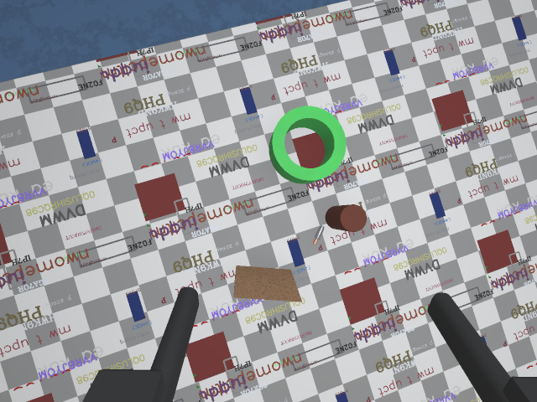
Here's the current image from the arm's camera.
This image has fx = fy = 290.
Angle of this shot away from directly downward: 6°
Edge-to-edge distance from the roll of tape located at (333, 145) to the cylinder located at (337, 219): 49 mm
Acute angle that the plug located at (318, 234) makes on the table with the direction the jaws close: 65°
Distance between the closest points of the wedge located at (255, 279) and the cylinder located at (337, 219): 94 mm
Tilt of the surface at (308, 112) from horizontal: 0°
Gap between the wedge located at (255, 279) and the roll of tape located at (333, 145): 140 mm
